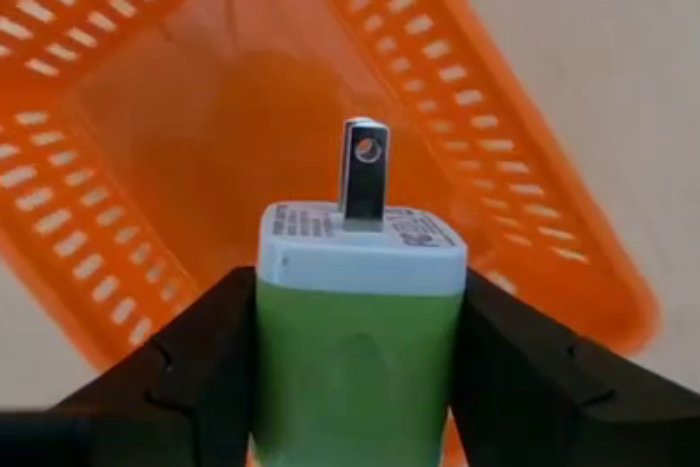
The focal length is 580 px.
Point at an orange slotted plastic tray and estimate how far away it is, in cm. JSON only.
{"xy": [119, 89], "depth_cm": 17.4}
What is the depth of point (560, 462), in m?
0.062
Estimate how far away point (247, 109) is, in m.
0.176
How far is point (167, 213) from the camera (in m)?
0.181
